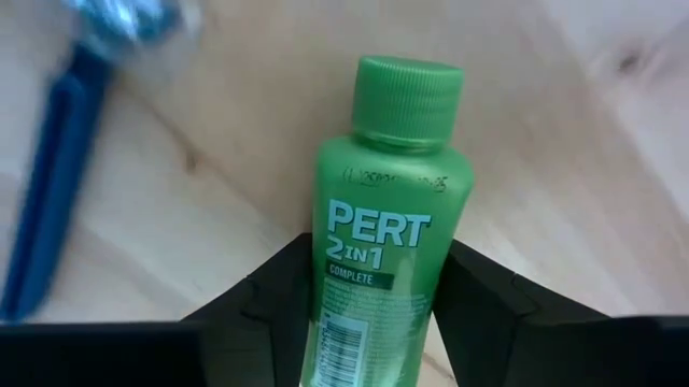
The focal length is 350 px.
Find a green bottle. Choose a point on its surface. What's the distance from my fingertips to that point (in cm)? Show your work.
Where the fingertips would meet: at (377, 254), depth ≈ 10.9 cm
Green bottle: at (393, 177), depth ≈ 8.2 cm
Forward = object depth − fingertip depth = 8.2 − 10.9 = -2.7 cm
Right of the fingertips ≈ 0.1 cm
Down from the fingertips ≈ -2.2 cm
Distance = √(forward² + right² + down²) = √((-2.7)² + 0.1² + (-2.2)²) = 3.5 cm
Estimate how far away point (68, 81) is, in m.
0.093
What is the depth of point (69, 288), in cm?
12.3
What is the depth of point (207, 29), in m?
0.089
